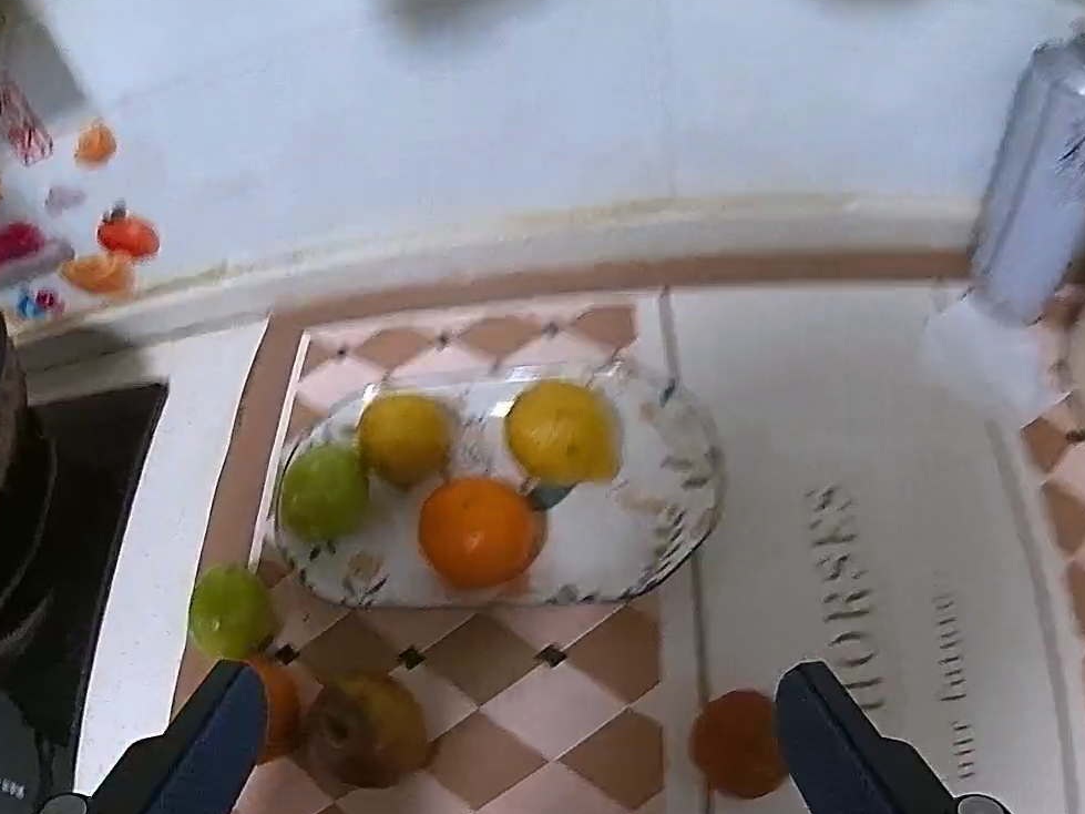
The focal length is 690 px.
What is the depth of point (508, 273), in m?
0.54
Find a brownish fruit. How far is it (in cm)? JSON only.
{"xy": [366, 724], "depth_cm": 32.4}
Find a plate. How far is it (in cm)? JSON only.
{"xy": [624, 533], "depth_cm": 40.2}
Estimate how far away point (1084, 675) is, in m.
0.30
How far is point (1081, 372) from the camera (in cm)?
37.4
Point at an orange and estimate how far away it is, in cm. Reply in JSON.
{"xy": [477, 523], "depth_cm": 36.8}
